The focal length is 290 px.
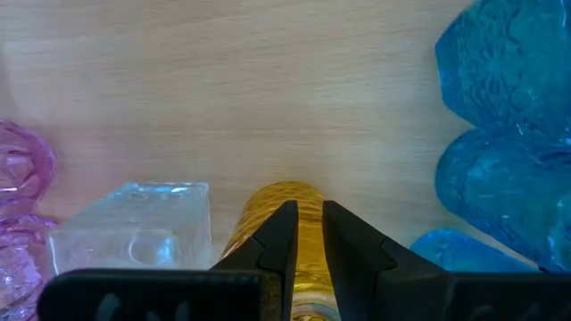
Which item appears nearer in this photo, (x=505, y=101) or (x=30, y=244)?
(x=505, y=101)

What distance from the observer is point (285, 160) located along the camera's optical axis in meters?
0.186

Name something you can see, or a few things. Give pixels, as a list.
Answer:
- amber vase [310,241]

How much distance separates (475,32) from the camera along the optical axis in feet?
0.449

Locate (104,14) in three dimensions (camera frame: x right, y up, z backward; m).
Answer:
(-0.102, 0.083, -0.160)

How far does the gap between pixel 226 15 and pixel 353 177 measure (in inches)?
4.99

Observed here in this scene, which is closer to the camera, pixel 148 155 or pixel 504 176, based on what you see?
pixel 504 176

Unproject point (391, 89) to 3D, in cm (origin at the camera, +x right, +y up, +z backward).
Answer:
(6.6, 4.6, -18.2)

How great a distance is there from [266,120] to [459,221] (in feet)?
0.499

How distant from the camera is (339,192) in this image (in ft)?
0.635

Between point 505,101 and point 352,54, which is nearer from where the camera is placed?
point 505,101

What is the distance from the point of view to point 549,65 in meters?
0.104

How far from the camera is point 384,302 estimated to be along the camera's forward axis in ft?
0.186

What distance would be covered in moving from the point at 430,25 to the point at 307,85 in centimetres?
8.4

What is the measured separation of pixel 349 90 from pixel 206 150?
0.317ft

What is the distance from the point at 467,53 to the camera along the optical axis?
0.470ft

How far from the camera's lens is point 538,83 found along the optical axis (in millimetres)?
108

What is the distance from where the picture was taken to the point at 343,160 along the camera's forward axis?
189mm
